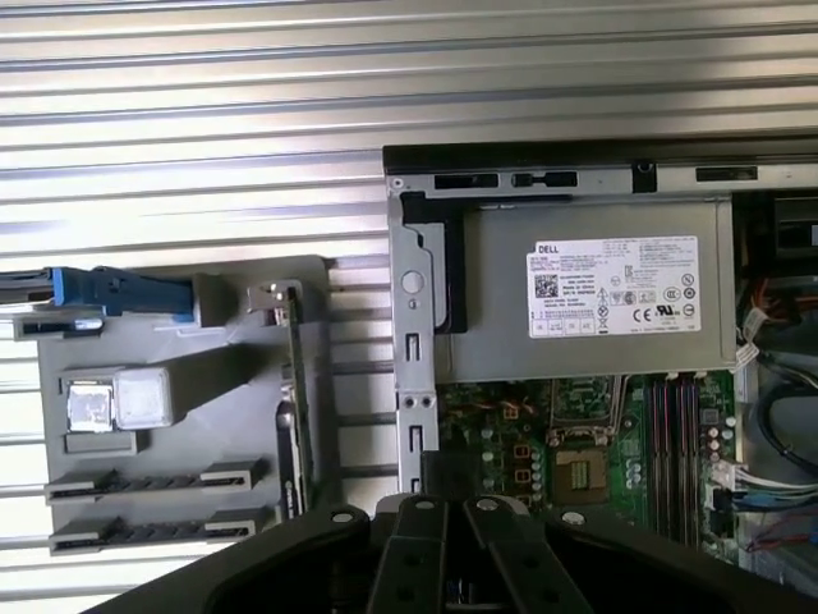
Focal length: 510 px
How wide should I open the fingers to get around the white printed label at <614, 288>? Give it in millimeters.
43

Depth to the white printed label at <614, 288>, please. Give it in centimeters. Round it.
22

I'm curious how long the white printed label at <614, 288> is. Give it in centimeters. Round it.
8

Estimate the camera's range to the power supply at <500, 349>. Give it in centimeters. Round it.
22

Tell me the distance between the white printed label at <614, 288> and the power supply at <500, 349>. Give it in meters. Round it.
0.06

